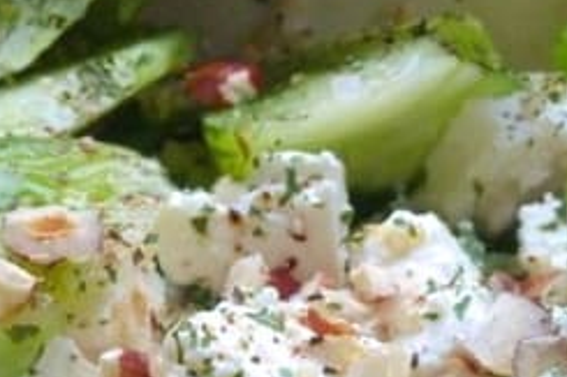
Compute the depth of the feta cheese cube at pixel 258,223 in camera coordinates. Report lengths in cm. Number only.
47.1
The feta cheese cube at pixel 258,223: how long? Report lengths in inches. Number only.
1.1
